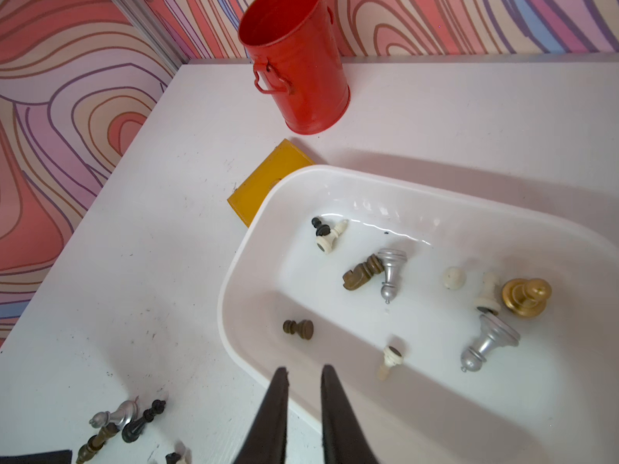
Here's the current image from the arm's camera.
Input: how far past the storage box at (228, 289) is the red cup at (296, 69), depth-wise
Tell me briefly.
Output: by 4.8 centimetres
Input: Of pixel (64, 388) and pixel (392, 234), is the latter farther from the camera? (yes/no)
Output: no
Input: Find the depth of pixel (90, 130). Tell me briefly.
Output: It's 50.1 centimetres away.
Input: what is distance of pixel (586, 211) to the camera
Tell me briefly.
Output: I'd say 20.6 centimetres.
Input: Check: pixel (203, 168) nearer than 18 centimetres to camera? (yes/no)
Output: no
